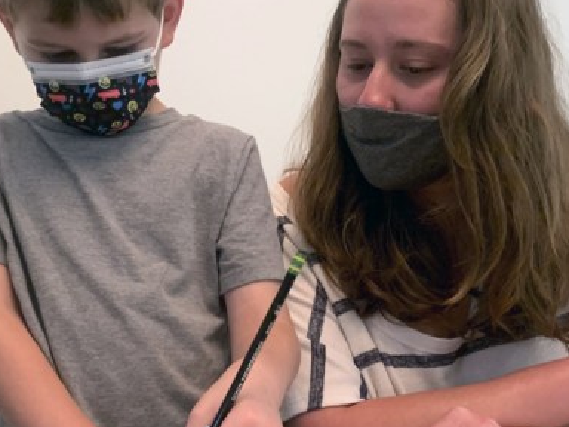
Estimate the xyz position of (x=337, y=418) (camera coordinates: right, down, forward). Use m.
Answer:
(0.05, 0.19, 1.00)

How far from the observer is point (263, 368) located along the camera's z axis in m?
0.87

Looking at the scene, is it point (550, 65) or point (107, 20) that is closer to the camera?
point (107, 20)

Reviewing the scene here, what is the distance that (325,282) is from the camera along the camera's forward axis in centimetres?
110

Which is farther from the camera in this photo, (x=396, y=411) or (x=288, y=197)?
(x=288, y=197)

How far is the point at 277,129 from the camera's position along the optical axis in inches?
57.9

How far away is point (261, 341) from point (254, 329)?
10.1 inches

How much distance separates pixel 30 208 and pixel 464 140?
0.40m

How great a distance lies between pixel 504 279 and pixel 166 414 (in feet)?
1.11

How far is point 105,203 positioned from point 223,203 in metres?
0.10

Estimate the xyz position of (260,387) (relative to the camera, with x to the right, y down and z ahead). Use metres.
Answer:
(-0.02, 0.13, 0.83)

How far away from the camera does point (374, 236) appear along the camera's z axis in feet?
3.67

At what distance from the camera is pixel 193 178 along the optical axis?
3.34 ft

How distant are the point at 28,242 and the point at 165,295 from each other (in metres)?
0.13

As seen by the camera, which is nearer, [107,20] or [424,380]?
[107,20]

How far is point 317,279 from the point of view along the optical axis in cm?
110

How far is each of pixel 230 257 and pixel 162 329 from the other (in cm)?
9

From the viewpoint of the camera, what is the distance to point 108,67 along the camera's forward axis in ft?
3.05

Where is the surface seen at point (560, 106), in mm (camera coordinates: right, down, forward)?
(294, -114, 1158)

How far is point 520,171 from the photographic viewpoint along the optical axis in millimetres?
1053

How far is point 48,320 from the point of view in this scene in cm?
96
